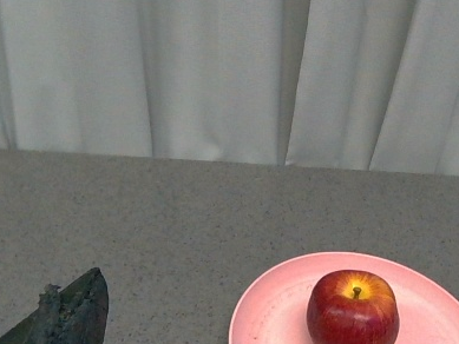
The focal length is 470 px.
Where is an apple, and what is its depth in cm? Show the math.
Position in the image: (352, 311)
Edges: (307, 321), (398, 321)
Apparent span = 398 - 307 = 91 px
Real span ≈ 7.2 cm
Distance from the camera = focal length × real span / apparent span = 470 × 7.2 / 91 = 37.2 cm
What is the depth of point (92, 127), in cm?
68.7
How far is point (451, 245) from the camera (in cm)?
56.6
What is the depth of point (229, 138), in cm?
68.8
